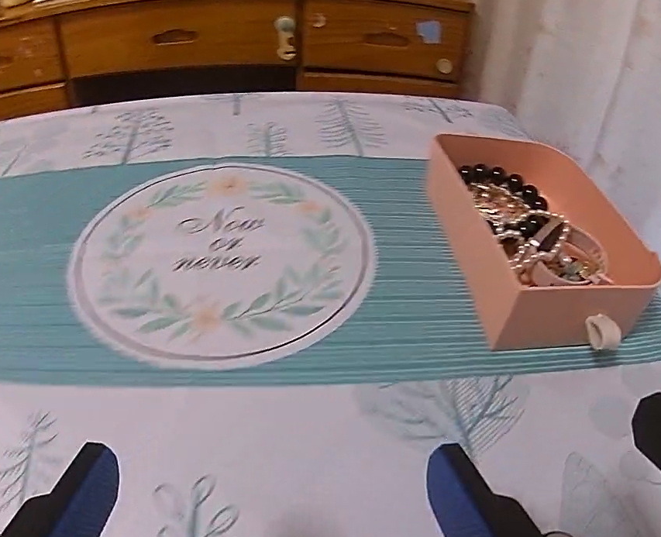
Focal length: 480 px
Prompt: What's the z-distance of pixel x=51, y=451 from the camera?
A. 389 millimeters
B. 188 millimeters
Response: B

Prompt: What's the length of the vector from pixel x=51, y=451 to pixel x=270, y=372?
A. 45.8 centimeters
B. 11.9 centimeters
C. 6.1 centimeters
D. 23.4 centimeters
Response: B

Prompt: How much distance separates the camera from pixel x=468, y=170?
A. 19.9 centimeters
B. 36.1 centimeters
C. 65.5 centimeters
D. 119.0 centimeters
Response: B

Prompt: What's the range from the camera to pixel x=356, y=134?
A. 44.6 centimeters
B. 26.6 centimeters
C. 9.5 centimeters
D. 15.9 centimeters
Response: A

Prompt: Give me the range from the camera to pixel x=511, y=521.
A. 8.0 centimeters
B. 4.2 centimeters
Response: A

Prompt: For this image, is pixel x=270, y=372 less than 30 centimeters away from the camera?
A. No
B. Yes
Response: B

